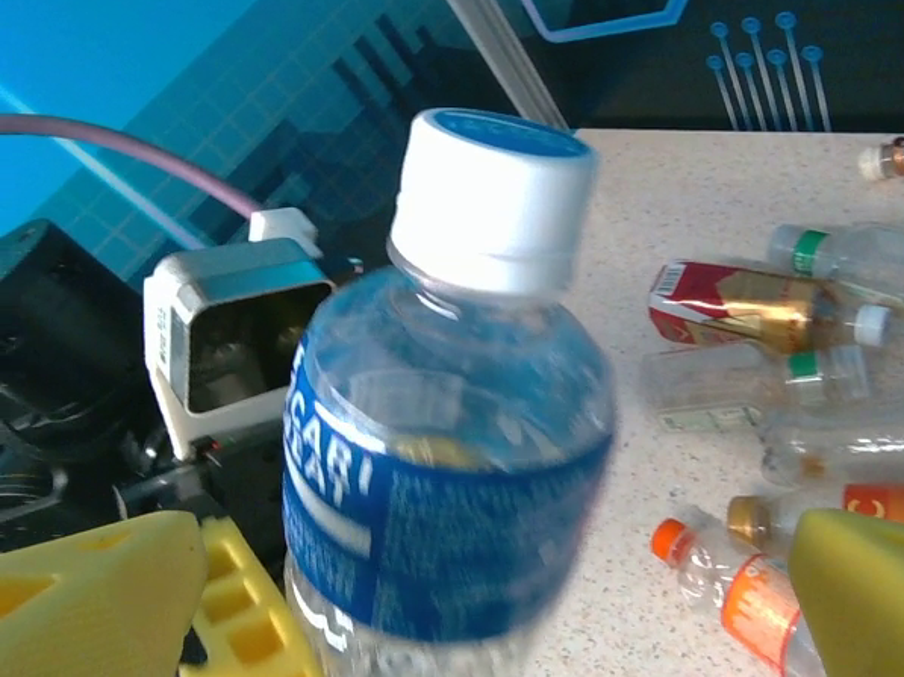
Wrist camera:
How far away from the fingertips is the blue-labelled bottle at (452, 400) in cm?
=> around 2.3 cm
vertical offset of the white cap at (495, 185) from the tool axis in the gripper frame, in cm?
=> 5.1 cm up
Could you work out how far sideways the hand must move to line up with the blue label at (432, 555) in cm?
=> 1.0 cm left
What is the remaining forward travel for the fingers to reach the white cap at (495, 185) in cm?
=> around 1.8 cm
